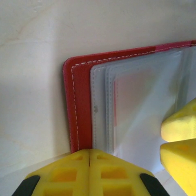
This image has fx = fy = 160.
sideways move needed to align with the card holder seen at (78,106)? Left: 0.6 cm.
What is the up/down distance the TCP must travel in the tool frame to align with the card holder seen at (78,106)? Up: 3.5 cm.
